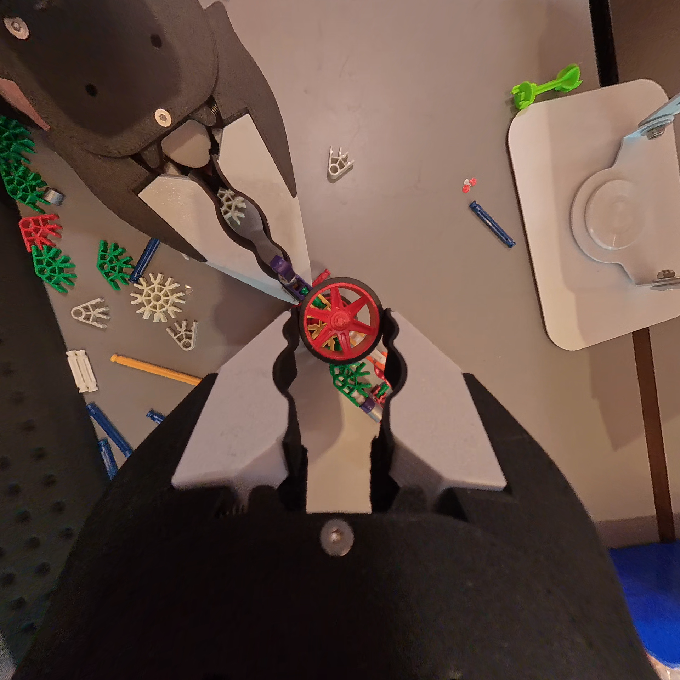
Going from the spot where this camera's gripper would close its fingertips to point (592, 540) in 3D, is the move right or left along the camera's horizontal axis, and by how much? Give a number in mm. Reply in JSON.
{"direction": "right", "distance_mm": 46}

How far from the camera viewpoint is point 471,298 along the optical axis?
0.26 m

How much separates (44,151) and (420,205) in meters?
0.29

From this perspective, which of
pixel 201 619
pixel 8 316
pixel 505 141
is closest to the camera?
pixel 201 619

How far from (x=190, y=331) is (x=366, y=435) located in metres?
0.18

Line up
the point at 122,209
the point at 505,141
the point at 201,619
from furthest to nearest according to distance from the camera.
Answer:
the point at 505,141 > the point at 122,209 > the point at 201,619

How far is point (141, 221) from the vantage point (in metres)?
0.14

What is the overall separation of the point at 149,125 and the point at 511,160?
280 mm

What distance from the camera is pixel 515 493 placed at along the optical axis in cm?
6.0

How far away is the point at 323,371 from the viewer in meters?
0.25

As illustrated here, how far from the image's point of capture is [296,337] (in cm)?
12.4

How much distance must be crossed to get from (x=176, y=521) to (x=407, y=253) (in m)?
0.24

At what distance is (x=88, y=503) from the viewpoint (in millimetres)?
218

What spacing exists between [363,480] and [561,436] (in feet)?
0.67

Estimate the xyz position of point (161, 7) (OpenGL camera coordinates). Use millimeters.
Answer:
(-64, 119, -102)

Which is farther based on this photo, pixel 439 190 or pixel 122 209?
pixel 439 190

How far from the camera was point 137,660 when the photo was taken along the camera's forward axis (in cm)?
3.7

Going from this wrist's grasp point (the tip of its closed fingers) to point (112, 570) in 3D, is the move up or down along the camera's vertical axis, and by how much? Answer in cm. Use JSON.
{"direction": "down", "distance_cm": 5.4}

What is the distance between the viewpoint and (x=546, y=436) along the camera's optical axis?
28.3cm

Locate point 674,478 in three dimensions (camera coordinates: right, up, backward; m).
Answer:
(0.359, -0.149, -0.307)

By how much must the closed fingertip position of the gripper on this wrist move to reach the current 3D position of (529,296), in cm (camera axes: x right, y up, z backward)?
(17.9, 2.6, -11.7)

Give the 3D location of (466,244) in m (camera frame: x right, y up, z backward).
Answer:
(0.115, 0.087, -0.258)

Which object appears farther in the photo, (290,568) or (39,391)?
(39,391)

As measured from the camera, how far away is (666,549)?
0.30 meters

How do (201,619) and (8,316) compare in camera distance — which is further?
(8,316)

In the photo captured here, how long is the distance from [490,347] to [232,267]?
23.4 cm

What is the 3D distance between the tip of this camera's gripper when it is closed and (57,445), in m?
0.24
